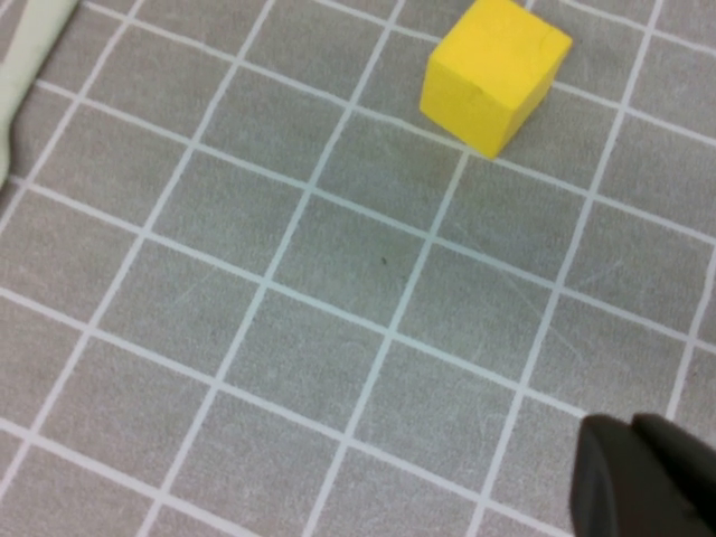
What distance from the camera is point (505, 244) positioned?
0.249 m

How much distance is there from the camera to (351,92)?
26.6 cm

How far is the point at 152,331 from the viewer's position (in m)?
0.238

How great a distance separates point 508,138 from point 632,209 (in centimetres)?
5.3

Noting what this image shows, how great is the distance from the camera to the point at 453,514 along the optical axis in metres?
0.222

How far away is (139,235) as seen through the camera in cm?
24.8

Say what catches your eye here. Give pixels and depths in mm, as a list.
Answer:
- yellow cube (495,73): 229 mm

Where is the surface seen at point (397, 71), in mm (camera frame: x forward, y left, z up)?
(270, -17, 85)

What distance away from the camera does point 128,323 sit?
0.239 meters

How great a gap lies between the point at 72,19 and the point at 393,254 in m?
0.161

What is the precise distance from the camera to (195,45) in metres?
0.271

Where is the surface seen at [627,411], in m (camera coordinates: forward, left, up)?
(0.232, -0.092, -0.043)

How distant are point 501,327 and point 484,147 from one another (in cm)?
6.8

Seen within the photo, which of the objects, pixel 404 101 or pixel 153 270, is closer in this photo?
pixel 153 270

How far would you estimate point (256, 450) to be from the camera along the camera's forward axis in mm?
227

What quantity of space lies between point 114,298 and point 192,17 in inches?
4.69
